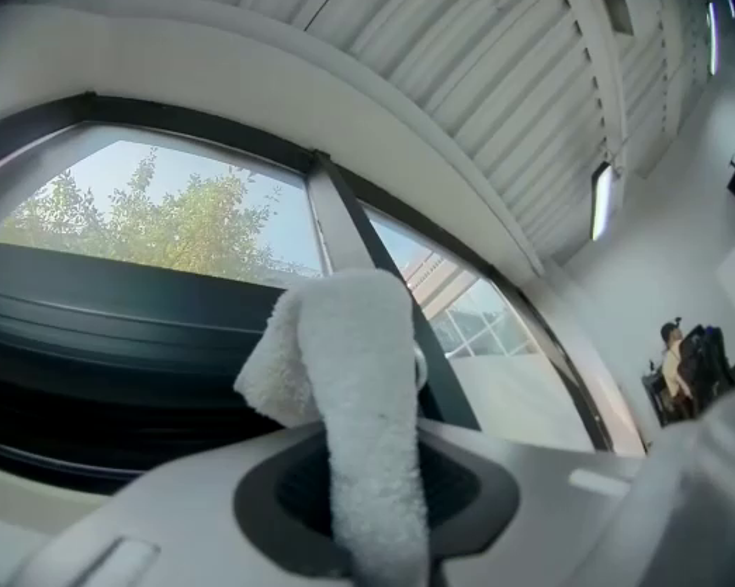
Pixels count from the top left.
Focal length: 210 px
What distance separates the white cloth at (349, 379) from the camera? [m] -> 0.083 m
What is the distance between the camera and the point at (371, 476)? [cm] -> 6.8 cm
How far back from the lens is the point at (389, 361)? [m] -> 0.086 m
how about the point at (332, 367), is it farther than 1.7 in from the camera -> Yes
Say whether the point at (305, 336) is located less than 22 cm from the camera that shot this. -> Yes
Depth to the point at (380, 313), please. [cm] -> 9.2 cm
